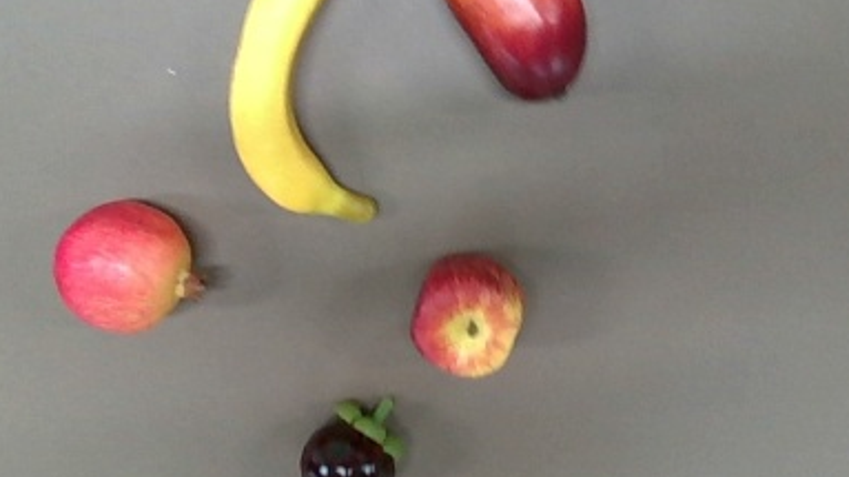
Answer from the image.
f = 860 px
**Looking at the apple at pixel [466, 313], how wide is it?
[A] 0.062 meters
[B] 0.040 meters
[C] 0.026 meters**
[A] 0.062 meters

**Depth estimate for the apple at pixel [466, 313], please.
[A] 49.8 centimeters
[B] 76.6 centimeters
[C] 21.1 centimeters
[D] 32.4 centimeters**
[A] 49.8 centimeters

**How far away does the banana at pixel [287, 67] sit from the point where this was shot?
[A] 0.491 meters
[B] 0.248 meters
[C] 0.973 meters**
[A] 0.491 meters

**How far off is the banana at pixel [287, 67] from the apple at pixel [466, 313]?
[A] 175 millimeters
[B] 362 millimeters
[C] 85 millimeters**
[A] 175 millimeters

